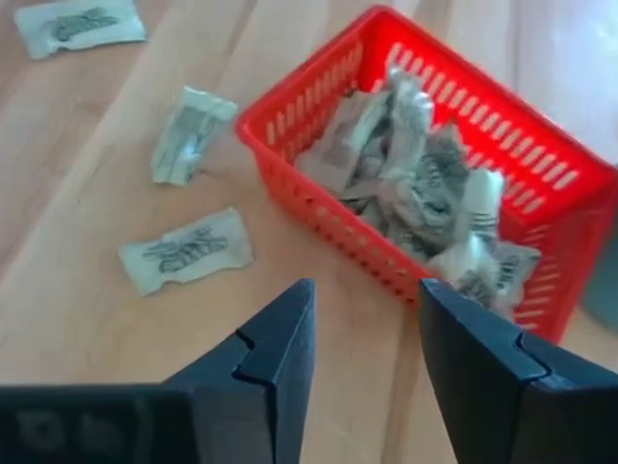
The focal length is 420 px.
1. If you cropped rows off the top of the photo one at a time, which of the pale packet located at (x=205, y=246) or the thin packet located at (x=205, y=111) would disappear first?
the thin packet
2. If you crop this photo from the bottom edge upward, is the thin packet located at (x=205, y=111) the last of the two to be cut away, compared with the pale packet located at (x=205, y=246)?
yes
